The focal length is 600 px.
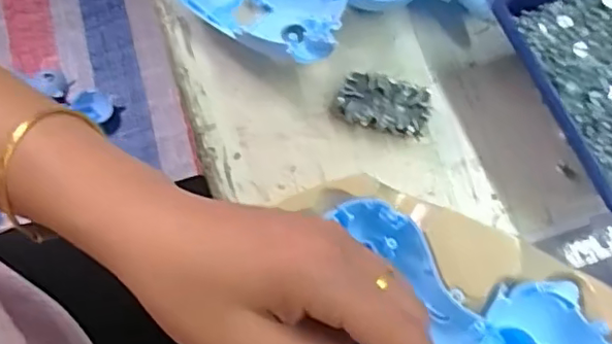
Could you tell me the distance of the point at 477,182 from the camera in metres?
0.359

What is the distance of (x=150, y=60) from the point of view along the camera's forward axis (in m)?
1.183

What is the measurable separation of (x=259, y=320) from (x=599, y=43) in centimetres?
26.2

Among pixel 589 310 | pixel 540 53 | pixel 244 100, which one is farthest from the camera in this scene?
pixel 244 100

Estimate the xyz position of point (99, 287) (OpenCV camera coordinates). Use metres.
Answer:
(-0.175, 0.098, 0.504)

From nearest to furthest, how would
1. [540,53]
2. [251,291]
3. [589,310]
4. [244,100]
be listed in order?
1. [251,291]
2. [589,310]
3. [540,53]
4. [244,100]

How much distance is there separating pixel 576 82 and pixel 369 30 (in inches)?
5.00

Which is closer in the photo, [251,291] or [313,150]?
[251,291]

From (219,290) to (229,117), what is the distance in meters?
0.176

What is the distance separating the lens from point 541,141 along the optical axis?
1.226ft

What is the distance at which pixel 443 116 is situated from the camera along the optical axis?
1.196 ft

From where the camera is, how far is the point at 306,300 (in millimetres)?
208

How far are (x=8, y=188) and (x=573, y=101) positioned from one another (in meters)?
0.293

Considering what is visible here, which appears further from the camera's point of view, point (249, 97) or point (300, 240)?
point (249, 97)

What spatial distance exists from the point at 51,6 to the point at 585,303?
119.1 centimetres

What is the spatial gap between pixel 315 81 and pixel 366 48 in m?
0.040

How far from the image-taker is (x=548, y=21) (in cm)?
34.7

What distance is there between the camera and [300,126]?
0.369 metres

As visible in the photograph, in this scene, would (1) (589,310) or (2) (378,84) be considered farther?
(2) (378,84)

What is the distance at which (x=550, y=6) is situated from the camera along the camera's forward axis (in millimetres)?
352

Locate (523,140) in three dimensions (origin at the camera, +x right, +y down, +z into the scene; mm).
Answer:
(135, -19, 376)

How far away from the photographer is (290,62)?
382 mm

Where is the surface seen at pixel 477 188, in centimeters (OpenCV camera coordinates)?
(10.1, 1.0, 35.8)
